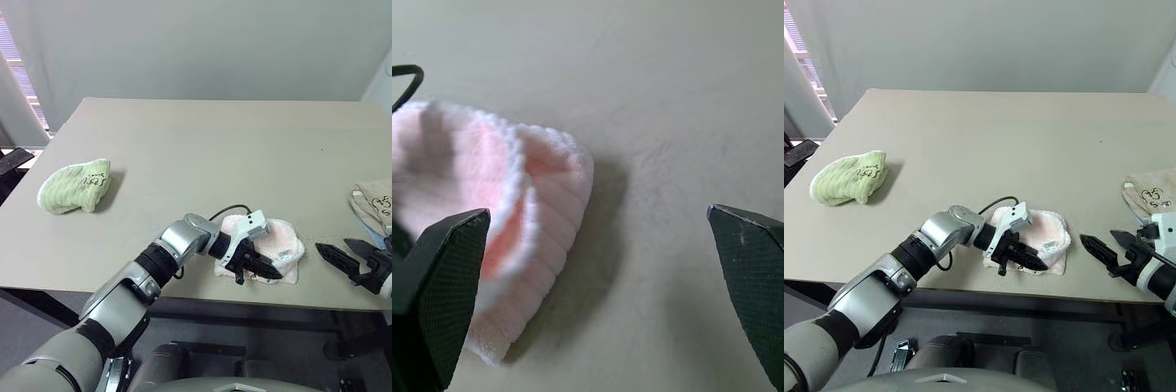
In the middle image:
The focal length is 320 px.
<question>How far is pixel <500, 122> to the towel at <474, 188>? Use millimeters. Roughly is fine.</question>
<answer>Somewhere around 38 mm.</answer>
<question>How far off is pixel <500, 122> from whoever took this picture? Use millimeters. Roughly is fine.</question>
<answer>Approximately 165 mm.</answer>
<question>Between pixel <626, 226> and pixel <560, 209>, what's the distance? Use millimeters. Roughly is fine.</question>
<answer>About 37 mm, straight-line.</answer>
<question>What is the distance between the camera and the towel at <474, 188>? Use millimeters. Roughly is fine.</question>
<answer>Maybe 169 mm.</answer>
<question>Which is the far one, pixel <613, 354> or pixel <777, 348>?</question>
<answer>Pixel <613, 354>.</answer>
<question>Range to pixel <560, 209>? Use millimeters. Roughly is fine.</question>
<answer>About 152 mm from the camera.</answer>
